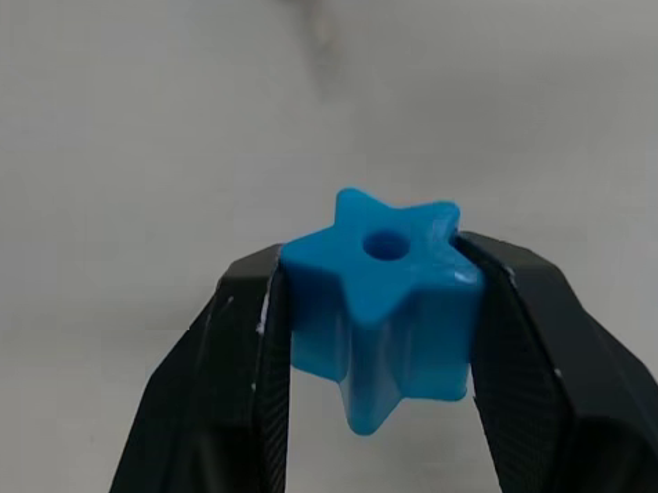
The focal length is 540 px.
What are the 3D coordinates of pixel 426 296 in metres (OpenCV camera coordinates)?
(0.014, 0.007, 0.079)

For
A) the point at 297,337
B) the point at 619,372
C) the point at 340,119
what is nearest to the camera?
the point at 619,372

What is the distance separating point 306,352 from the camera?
9.1cm

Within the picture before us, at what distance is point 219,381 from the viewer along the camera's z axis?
0.06m

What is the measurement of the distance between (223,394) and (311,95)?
10.4 cm

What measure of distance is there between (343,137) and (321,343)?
74mm

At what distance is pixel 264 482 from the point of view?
0.07 m

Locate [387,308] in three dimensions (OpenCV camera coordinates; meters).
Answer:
(0.008, 0.009, 0.076)

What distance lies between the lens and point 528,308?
0.07 meters

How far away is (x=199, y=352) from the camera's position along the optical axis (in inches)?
2.64

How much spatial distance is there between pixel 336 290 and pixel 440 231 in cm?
2.0

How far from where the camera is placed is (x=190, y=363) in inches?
2.62

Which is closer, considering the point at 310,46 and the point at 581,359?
the point at 581,359

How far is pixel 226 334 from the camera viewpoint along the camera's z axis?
0.223 ft

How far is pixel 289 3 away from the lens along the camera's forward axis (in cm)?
15.0

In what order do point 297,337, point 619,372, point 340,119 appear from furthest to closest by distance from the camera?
point 340,119
point 297,337
point 619,372

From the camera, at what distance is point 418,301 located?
0.08 m

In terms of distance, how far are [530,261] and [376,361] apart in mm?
26

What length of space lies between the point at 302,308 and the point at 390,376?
0.058ft

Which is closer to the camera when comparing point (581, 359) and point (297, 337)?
point (581, 359)

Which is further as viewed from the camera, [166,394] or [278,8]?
[278,8]

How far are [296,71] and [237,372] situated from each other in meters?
0.10

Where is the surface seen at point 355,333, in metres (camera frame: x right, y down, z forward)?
(0.004, 0.012, 0.077)
